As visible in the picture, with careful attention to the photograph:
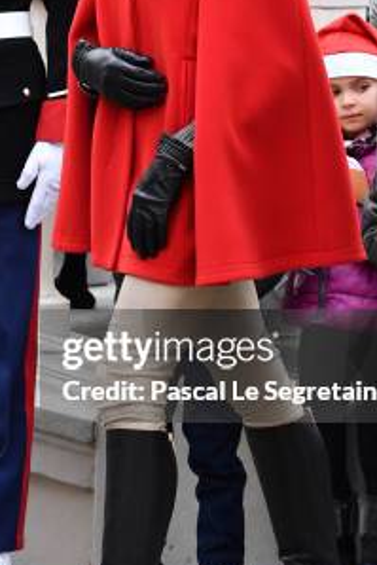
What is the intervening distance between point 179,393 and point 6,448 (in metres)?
1.50

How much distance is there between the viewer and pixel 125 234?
32.9 ft

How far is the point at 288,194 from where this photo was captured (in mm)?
10134

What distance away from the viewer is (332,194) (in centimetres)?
1022

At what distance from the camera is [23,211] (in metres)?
12.1

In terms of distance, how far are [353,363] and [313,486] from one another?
2036 mm

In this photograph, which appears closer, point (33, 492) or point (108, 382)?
point (108, 382)

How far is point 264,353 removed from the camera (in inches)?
404

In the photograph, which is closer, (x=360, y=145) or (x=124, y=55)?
(x=124, y=55)

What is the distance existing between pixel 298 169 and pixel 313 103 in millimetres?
136

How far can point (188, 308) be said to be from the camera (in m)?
10.0

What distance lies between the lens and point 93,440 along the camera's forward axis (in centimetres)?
1270

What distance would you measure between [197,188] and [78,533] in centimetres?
306

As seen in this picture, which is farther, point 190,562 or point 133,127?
point 190,562

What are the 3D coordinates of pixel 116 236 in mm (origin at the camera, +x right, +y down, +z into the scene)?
(-136, -88, 10124)

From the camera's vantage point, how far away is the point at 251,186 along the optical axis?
9953 mm

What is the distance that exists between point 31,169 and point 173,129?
1978mm

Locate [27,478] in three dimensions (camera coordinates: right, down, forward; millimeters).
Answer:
(-370, 450, 12298)

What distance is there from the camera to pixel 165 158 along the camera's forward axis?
988 centimetres

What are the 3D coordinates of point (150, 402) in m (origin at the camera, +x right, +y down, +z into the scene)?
(-0.07, 0.22, 9.94)

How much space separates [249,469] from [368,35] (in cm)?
108
